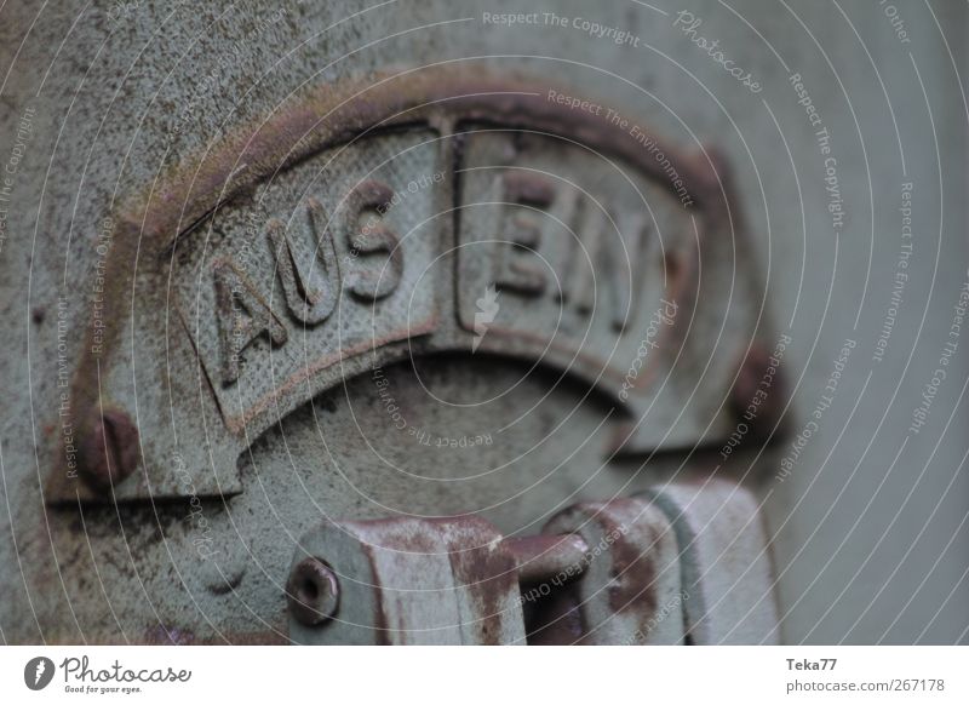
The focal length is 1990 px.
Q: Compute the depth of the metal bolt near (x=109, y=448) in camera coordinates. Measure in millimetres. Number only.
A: 239
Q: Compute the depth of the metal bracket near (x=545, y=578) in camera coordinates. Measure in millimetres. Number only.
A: 257
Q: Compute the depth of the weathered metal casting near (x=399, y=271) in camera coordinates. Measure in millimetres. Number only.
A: 269
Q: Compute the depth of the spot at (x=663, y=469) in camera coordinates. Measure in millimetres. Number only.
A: 297
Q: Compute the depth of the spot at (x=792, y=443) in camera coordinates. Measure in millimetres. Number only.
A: 305
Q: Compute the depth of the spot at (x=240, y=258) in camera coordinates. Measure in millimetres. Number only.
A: 252
